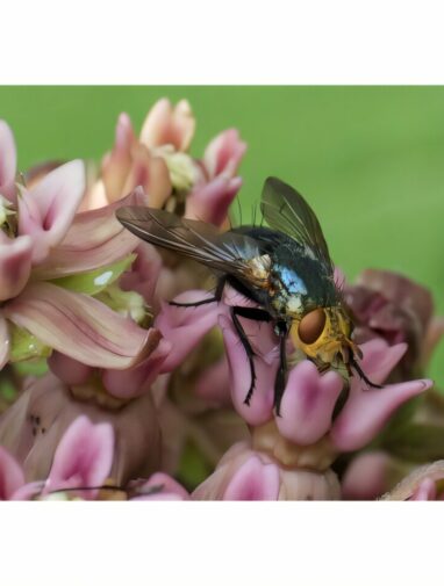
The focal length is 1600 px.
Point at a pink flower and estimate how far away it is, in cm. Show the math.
Pixel: (300, 384)
Edge pixels: (156, 322), (388, 417)
Span in pixels = sqrt((388 - 156)^2 + (417 - 322)^2) = 251 px
Physical span: about 1.2 cm
Distance = focal length * physical span / span in pixels = 1600 * 1.2 / 251 = 7.6 cm
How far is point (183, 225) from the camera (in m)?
0.07
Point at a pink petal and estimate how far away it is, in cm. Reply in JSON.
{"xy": [92, 241], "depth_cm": 7.4}
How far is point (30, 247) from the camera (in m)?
0.07
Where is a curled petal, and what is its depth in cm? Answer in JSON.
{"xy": [80, 326], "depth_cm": 7.3}
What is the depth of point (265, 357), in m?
0.07
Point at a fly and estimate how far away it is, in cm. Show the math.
Pixel: (267, 277)
Edge pixels: (121, 208), (374, 384)
Span in pixels = sqrt((374 - 121)^2 + (384 - 208)^2) = 308 px
Physical span: about 1.4 cm
Distance = focal length * physical span / span in pixels = 1600 * 1.4 / 308 = 7.3 cm
